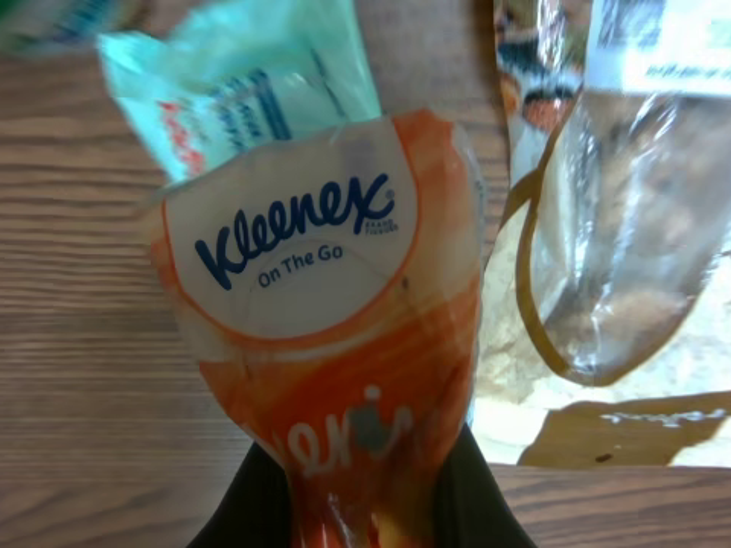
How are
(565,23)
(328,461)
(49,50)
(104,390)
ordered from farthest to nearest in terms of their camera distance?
(104,390), (49,50), (565,23), (328,461)

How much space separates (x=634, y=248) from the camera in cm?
16.1

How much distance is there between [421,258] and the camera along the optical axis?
0.07 m

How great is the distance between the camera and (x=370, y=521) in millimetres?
65

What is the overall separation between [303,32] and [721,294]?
6.37 inches

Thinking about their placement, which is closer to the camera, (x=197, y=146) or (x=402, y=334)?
(x=402, y=334)

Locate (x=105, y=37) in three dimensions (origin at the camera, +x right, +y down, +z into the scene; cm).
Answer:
(-7.6, -6.9, 14.0)

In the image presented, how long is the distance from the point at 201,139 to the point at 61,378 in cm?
13.1

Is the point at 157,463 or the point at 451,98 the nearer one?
the point at 451,98

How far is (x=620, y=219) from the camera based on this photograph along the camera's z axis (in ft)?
0.51

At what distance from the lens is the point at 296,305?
6.8 cm

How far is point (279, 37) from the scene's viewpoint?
0.14 metres

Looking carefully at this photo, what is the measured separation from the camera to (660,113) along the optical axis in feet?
0.46

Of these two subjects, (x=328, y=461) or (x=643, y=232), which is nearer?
(x=328, y=461)

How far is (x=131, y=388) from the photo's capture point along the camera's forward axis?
0.21 m

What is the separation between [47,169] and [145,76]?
0.06m

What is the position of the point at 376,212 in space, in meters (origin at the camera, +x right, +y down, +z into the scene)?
(0.001, -0.008, 0.069)

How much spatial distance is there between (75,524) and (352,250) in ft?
0.82

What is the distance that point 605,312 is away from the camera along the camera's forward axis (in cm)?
16.7

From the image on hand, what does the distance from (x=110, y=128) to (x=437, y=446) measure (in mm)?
159

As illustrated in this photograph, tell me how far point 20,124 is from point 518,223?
0.575ft

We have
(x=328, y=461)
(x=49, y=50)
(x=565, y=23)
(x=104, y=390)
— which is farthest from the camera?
(x=104, y=390)

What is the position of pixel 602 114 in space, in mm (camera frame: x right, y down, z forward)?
(67, -45, 142)
